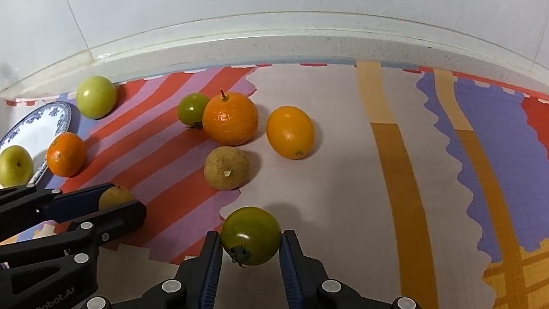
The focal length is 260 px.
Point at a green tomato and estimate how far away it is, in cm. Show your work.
Pixel: (250, 235)
Edge pixels: (233, 211), (269, 259)
Apparent size = √((269 - 233)² + (259 - 211)²) = 60 px
Actual size ≈ 2.7 cm
Distance = focal length · actual size / apparent size = 260 · 2.7 / 60 = 11.7 cm
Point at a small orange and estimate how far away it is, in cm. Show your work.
Pixel: (229, 115)
Edge pixels: (202, 116), (258, 121)
Apparent size = √((258 - 202)² + (121 - 116)²) = 56 px
Actual size ≈ 3.9 cm
Distance = focal length · actual size / apparent size = 260 · 3.9 / 56 = 18.1 cm
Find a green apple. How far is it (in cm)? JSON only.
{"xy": [96, 94], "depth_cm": 22.3}
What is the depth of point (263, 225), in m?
0.109
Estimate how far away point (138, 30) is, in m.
0.231
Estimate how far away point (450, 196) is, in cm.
13.6
